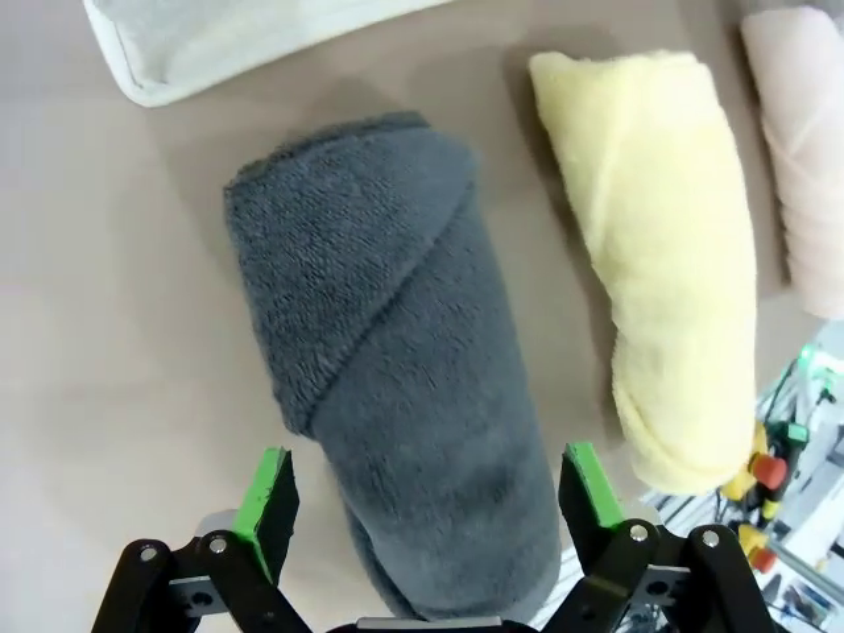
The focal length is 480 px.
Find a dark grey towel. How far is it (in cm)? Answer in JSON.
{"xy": [397, 422], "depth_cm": 14.4}
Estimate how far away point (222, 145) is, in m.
0.17
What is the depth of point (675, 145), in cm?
15.7
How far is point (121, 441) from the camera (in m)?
0.18
